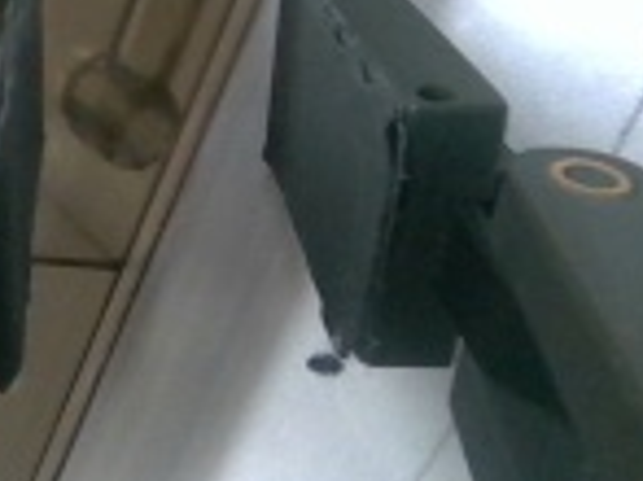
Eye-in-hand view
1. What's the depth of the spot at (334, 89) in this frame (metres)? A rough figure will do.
around 0.09 m
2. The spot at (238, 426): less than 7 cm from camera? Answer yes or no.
no
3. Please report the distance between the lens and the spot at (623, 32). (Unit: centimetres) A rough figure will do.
around 9 cm
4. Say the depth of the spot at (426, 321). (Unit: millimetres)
around 83 mm
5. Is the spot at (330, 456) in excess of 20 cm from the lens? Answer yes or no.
no
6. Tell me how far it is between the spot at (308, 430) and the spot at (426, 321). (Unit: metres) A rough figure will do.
around 0.03 m
